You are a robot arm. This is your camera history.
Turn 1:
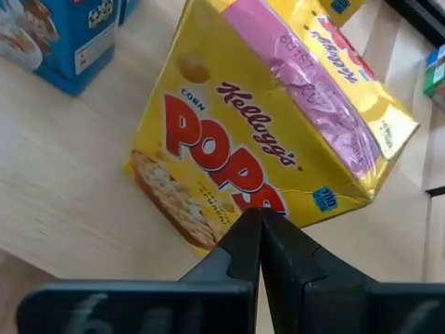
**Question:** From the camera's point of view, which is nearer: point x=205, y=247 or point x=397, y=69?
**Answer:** Point x=205, y=247.

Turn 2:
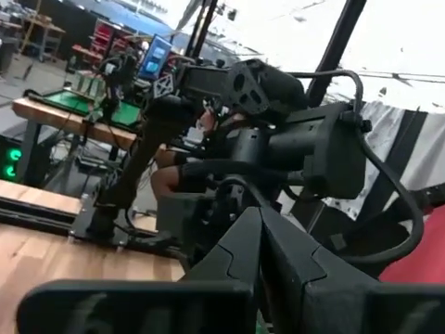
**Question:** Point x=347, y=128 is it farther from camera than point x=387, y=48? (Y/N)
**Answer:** N.

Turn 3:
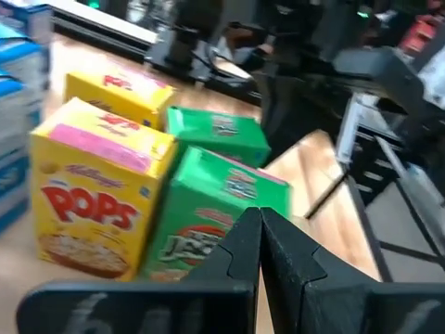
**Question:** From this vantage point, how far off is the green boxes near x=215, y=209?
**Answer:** 177 millimeters.

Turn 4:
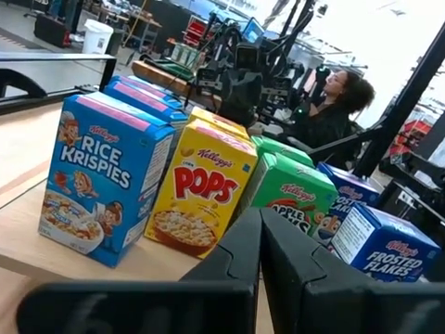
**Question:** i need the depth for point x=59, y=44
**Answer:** 4924 millimeters.

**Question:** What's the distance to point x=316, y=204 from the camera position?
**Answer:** 280 millimeters.

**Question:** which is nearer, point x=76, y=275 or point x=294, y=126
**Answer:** Point x=76, y=275.

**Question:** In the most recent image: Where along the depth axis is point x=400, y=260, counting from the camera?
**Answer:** 256 millimeters.

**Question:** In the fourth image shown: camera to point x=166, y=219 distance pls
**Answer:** 296 millimeters.

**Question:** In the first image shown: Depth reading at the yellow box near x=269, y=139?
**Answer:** 87 millimeters.

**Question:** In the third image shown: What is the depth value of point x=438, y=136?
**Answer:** 676 millimeters.

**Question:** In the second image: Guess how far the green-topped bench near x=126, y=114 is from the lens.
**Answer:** 1962 millimeters.

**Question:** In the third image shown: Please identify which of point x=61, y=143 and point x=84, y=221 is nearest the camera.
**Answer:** Point x=61, y=143.

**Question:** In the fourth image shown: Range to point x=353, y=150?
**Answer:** 750 millimeters.

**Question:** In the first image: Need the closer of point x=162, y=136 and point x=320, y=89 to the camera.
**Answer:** Point x=320, y=89.

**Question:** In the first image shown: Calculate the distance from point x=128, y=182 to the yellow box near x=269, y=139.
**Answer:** 114 millimeters.

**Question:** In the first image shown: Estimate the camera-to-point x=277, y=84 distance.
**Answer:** 76 millimeters.

